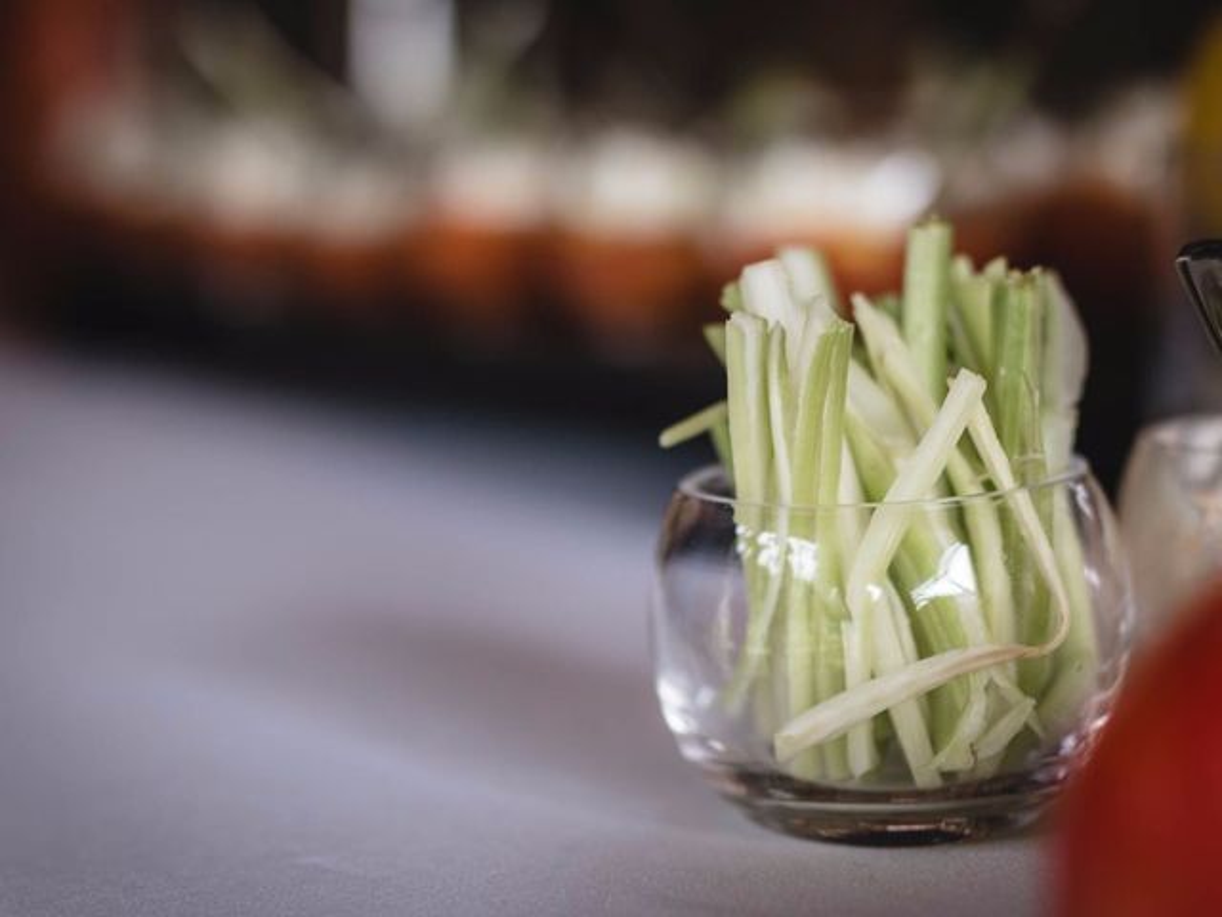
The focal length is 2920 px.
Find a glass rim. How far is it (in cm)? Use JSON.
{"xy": [711, 470], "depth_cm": 53.6}
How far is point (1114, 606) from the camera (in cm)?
49.3
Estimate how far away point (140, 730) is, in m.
0.61
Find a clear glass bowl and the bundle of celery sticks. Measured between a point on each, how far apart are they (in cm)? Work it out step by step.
Clear glass bowl: at (892, 618), depth: about 47.6 cm
Bundle of celery sticks: at (902, 514), depth: about 47.6 cm
Offset in the image plane: about 1.7 cm
Depth offset = 47.6 - 47.6 = 0.0 cm
Total distance = sqrt(offset in the image plane^2 + depth offset^2) = sqrt(1.7^2 + 0.0^2) = 1.7 cm
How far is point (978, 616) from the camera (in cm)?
47.5
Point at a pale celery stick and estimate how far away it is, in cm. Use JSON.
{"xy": [829, 537], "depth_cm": 48.1}
